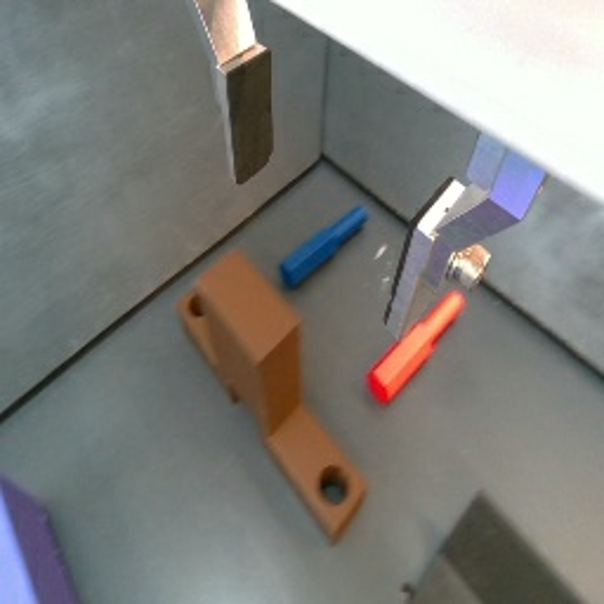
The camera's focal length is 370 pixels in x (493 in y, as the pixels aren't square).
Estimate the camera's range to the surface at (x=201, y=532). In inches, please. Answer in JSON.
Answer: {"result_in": 9.7}
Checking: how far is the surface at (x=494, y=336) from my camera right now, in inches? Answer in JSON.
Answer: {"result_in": 12.3}
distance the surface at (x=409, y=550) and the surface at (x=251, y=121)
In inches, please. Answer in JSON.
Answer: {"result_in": 8.5}
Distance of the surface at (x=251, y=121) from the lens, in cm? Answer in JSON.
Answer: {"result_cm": 16.0}
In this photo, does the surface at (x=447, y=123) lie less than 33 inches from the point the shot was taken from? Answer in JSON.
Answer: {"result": true}
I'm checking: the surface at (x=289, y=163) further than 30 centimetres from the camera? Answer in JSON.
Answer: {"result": true}
